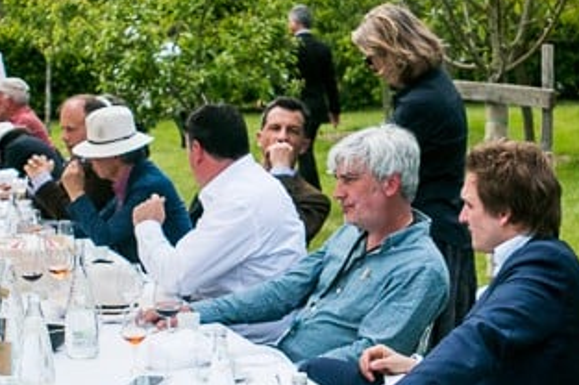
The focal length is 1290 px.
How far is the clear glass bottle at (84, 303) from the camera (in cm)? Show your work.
Endpoints: (81, 259), (80, 359)
Real size ≈ 28.9 cm
Apparent size = √((81 − 80)² + (359 − 259)²) = 100 px
Distance from the camera = focal length × real size / apparent size = 1290 × 28.9 / 100 = 372.8 cm
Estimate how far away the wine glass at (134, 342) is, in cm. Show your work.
Endpoints: (134, 307), (134, 377)
Real size ≈ 20.5 cm
Apparent size = 377 − 307 = 70 px
Distance from the camera = focal length × real size / apparent size = 1290 × 20.5 / 70 = 377.8 cm
